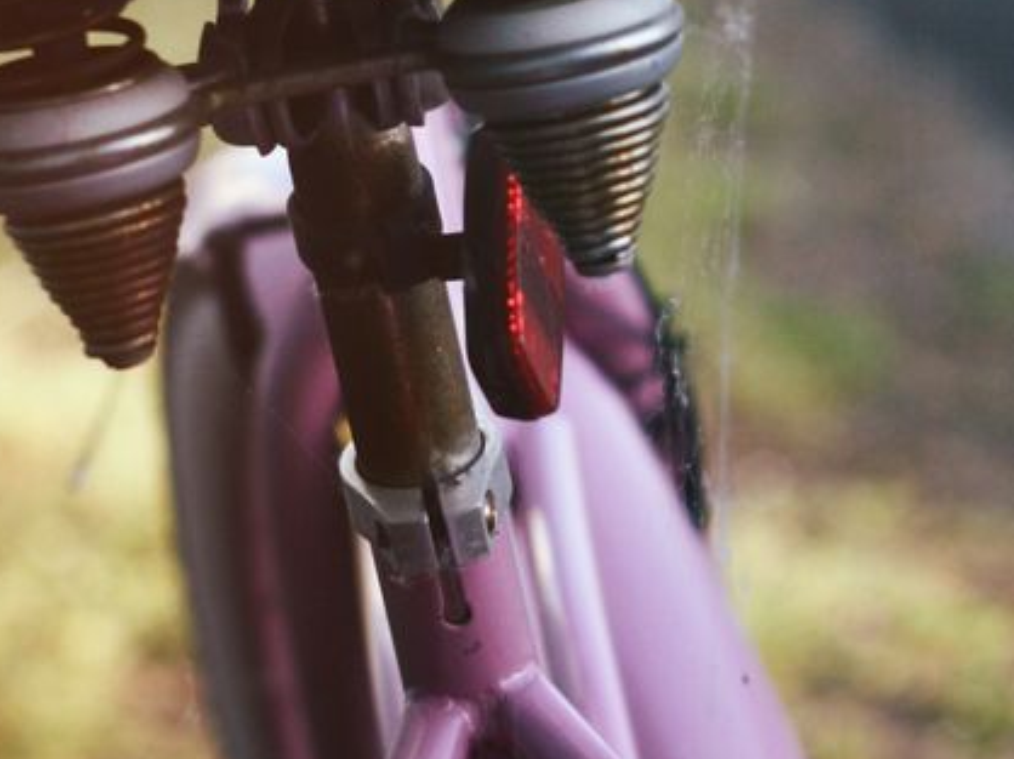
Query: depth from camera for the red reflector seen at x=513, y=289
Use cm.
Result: Around 84.8 centimeters
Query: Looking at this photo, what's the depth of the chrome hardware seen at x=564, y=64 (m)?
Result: Around 0.788 meters
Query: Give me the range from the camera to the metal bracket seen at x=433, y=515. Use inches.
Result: Around 34.3 inches
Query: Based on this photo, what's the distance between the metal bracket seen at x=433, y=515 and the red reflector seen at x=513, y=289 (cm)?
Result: Around 5.5 centimeters
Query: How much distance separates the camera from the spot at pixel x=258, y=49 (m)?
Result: Around 0.823 meters
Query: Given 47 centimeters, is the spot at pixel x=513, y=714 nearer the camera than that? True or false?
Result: False
